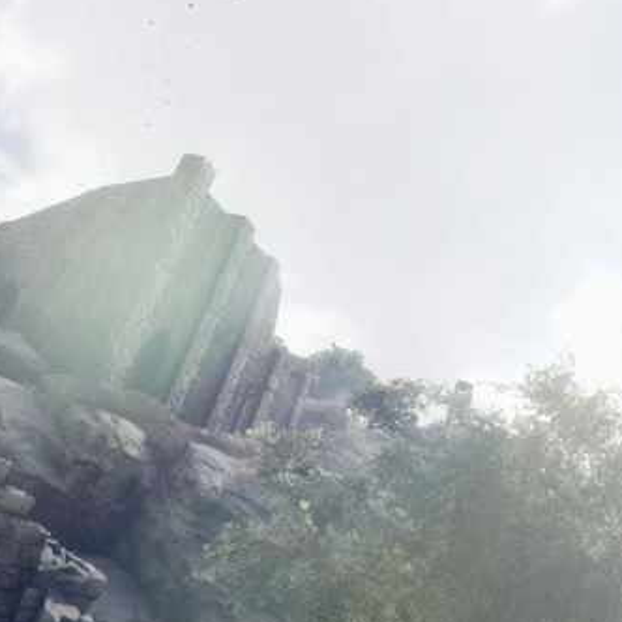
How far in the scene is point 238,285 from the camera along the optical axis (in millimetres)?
35387

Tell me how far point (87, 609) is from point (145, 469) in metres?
8.24

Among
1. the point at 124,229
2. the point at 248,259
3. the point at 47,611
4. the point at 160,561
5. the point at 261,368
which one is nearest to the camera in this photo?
the point at 47,611

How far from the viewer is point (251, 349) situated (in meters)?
38.0

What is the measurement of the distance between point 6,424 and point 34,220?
15.7 meters

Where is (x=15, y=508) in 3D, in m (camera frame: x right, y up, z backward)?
(-5.59, -3.80, -12.50)

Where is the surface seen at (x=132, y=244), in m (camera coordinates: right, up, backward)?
(-8.27, 3.18, -29.48)

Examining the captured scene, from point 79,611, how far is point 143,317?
54.9 feet

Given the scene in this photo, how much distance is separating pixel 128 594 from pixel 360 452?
31.8 m

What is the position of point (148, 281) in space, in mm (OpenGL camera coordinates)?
(-7111, 1337, -28023)

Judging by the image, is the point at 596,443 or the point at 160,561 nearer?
the point at 596,443

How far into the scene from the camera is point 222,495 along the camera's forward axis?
66.3 feet

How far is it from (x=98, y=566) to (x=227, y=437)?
238 inches

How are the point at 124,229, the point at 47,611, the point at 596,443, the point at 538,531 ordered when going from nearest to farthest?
the point at 596,443 → the point at 538,531 → the point at 47,611 → the point at 124,229

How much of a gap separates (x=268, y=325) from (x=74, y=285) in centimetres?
1316

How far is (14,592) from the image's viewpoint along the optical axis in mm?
12344

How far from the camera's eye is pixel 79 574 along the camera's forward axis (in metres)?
12.7

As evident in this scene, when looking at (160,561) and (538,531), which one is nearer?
(538,531)

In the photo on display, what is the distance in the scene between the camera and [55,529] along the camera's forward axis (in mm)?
19785

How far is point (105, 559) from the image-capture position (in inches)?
767

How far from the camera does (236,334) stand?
36114mm

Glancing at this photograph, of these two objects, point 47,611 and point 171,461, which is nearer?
point 47,611

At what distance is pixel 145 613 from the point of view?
59.7 feet
